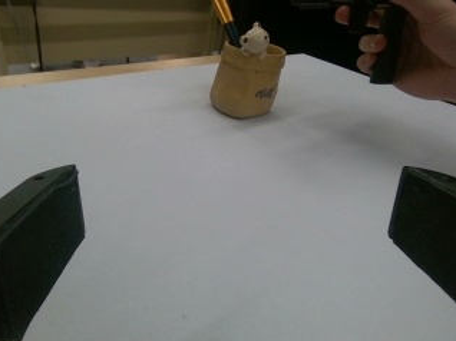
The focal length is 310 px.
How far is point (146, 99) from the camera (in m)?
0.39
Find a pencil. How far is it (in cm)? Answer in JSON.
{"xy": [231, 32], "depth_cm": 36.6}
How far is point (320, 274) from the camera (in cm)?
20.0
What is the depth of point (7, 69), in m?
1.39
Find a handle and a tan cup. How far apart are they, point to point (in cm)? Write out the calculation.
Handle: pixel (395, 16), depth ~ 32.2 cm
Tan cup: pixel (247, 79), depth ~ 35.0 cm
Offset in the image plane ~ 16.1 cm
Depth offset = 35.0 - 32.2 = 2.8 cm
Distance = sqrt(offset in the image plane**2 + depth offset**2) = sqrt(16.1**2 + 2.8**2) = 16.3 cm
